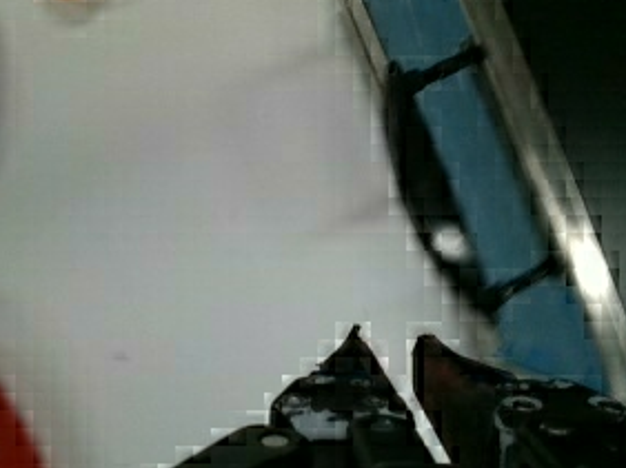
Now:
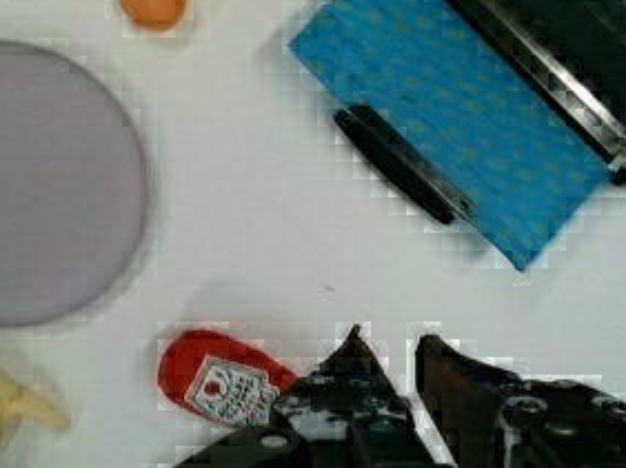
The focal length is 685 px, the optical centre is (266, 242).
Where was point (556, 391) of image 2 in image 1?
on the gripper
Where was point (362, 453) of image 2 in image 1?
on the gripper
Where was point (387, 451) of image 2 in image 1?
on the gripper
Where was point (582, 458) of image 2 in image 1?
on the gripper
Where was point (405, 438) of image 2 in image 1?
on the gripper
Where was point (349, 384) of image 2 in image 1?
on the gripper
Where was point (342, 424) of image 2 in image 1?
on the gripper
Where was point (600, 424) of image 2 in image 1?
on the gripper
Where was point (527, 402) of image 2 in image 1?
on the gripper
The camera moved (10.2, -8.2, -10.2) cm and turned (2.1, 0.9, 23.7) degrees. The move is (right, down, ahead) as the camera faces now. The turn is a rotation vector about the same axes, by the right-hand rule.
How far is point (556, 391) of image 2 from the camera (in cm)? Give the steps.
In image 1: it moves with the camera, so can't triangulate
Estimated depth: about 13.4 cm
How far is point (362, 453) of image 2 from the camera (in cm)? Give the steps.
In image 1: it moves with the camera, so can't triangulate
Estimated depth: about 10.2 cm
